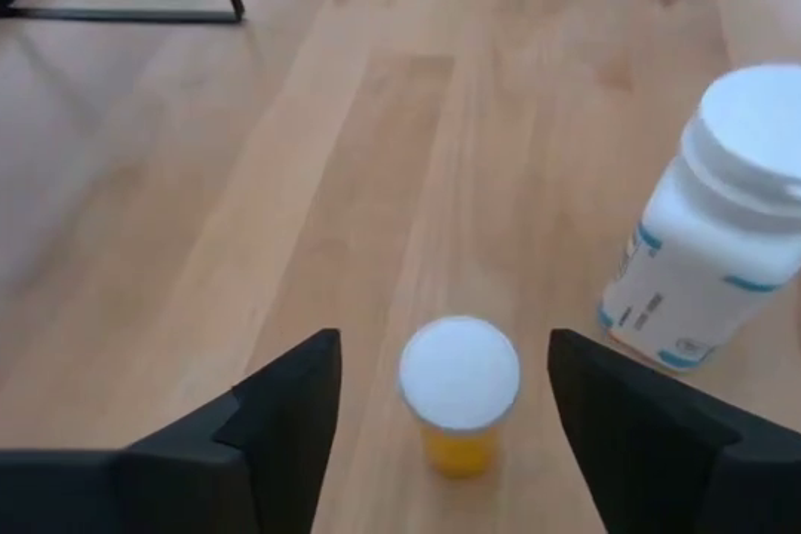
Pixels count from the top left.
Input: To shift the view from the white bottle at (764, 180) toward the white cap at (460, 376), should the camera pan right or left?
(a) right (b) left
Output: (b)
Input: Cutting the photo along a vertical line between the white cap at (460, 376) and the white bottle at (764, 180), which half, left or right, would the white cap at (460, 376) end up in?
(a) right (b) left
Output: (b)
